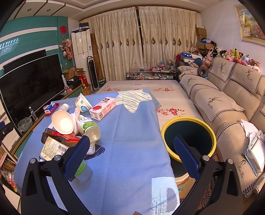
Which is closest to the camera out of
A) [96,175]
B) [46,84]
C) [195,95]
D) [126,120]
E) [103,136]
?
[96,175]

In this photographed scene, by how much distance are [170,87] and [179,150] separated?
200.4 cm

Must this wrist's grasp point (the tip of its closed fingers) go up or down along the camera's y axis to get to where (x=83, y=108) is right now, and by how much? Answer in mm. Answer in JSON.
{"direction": "up", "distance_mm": 36}

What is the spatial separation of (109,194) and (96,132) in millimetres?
170

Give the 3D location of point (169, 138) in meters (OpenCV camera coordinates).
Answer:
(0.173, 0.138, 0.431)

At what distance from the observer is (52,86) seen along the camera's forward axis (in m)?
1.526

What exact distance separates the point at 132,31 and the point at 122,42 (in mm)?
434

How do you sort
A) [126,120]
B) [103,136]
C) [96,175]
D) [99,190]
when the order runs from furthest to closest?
[126,120]
[103,136]
[96,175]
[99,190]

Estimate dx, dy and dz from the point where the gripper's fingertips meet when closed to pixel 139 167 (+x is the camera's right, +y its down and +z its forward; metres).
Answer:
(0.019, 0.106, 0.086)

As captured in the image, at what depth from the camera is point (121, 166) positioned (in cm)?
22.0

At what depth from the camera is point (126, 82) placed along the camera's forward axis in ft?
7.771

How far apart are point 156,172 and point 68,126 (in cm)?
26.8

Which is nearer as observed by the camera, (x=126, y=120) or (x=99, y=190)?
(x=99, y=190)

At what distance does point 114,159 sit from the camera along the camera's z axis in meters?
0.238

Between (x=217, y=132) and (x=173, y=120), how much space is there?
0.694 m

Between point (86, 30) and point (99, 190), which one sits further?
point (86, 30)

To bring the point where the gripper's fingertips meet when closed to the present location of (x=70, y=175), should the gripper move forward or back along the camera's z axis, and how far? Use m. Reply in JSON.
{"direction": "back", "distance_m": 0.072}

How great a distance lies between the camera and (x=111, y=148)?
0.271 metres

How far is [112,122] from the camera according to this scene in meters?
0.366

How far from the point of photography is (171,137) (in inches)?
17.13

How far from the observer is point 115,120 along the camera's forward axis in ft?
1.230

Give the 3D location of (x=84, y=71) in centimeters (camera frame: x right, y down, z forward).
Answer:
(-115.0, -90.0, 219.4)

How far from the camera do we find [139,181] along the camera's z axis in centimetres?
18.4

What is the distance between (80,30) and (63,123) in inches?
109.28

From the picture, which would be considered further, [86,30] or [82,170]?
[86,30]

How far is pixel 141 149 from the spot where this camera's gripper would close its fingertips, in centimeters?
15.3

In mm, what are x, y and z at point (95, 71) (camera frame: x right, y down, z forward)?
(-923, -932, 2368)
